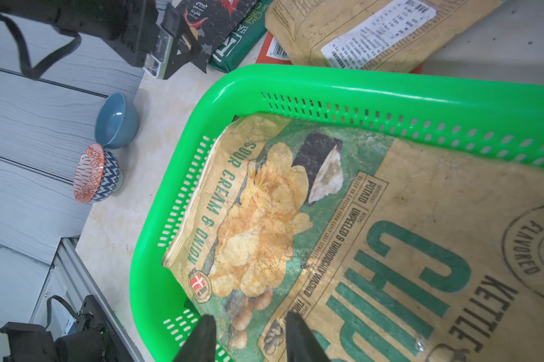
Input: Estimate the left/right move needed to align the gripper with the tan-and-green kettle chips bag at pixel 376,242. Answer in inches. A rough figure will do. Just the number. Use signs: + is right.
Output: 3
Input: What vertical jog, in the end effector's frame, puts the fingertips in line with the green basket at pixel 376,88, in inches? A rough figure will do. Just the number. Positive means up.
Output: 3
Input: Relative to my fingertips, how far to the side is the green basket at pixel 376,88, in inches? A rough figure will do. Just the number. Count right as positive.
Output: 3
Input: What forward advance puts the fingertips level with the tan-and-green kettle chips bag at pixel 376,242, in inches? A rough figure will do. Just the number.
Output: 2
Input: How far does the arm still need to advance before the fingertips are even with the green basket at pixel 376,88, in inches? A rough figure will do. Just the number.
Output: 3
